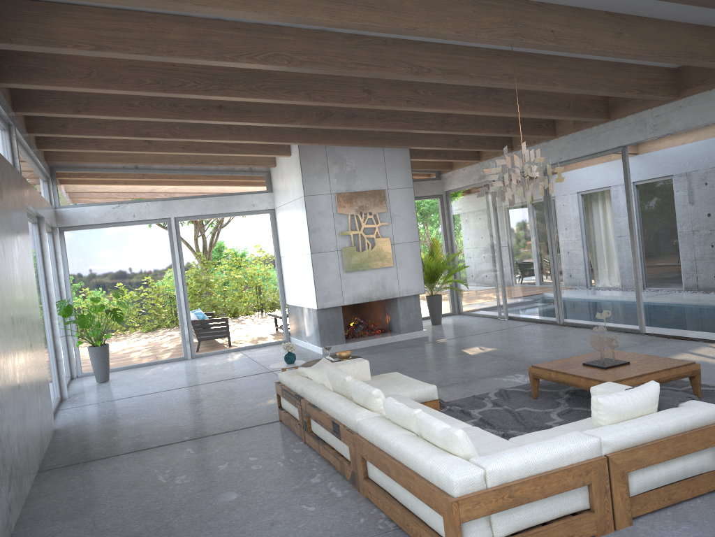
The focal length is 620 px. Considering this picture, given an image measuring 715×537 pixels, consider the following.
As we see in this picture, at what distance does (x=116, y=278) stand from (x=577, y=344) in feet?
26.2

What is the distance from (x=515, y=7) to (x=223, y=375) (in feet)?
21.7

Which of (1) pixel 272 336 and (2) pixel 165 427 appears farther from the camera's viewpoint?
(1) pixel 272 336

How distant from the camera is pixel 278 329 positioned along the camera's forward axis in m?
12.4

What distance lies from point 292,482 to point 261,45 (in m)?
3.97

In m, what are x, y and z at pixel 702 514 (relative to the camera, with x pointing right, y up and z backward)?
(1.95, -1.39, -3.50)

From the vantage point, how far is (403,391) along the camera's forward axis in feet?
19.8

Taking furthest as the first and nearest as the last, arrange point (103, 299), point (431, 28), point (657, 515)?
point (103, 299) > point (431, 28) > point (657, 515)

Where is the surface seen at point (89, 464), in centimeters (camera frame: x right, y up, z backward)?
(-250, -182, -576)

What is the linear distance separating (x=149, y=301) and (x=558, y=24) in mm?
8608

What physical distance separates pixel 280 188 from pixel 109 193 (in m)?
3.09

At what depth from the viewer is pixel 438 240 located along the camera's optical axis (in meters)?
12.4

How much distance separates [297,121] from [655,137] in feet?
15.9

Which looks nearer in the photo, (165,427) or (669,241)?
(165,427)

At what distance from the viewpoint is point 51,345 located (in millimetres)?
8959

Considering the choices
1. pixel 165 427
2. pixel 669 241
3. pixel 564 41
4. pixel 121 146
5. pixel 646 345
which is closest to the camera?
pixel 564 41

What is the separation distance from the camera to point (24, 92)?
7281mm

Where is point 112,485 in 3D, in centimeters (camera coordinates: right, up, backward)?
(-202, -179, -511)

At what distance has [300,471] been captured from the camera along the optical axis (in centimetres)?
493

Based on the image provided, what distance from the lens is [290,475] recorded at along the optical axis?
4.86m

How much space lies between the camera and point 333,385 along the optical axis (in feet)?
17.6

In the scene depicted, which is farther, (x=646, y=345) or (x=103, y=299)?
(x=103, y=299)

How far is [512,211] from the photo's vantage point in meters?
11.6
